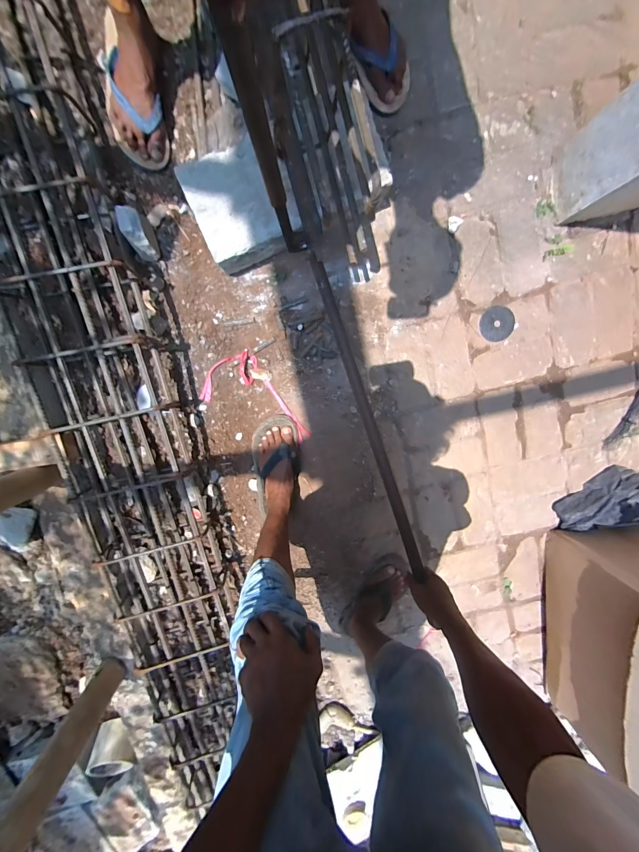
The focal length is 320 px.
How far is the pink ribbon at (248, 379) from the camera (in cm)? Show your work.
Endpoints: (199, 394), (309, 434)
True span ≈ 29.8 cm
Span in the image = √((309 - 199)² + (434 - 394)²) = 117 px
Depth = focal length × true span / span in the image = 320 × 29.8 / 117 = 81.5 cm
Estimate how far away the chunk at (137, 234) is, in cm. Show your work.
Endpoints: (116, 205), (157, 262)
True span ≈ 15.0 cm
Span in the image = √((157 - 116)² + (262 - 205)²) = 70 px
Depth = focal length × true span / span in the image = 320 × 15.0 / 70 = 68.6 cm
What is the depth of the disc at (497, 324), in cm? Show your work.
Endpoints: (497, 305), (497, 343)
True span ≈ 9.7 cm
Span in the image = 343 - 305 = 38 px
Depth = focal length × true span / span in the image = 320 × 9.7 / 38 = 81.7 cm
